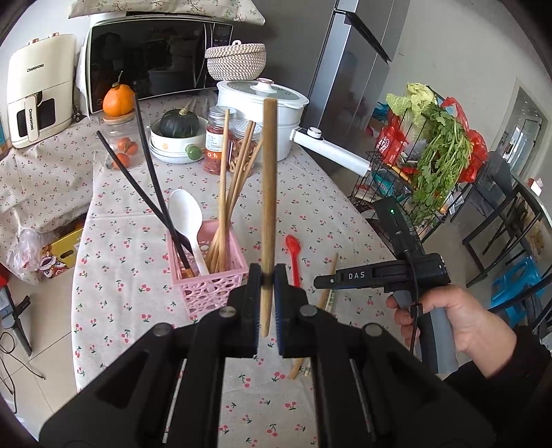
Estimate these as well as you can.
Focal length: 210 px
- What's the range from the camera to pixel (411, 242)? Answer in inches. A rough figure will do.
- 7 inches
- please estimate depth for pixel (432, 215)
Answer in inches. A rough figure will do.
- 15 inches
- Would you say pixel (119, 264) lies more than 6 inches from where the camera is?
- yes
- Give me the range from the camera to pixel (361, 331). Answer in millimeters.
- 64 millimeters
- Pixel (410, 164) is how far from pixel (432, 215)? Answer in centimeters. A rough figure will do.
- 14 centimeters
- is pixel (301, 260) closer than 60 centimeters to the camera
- yes
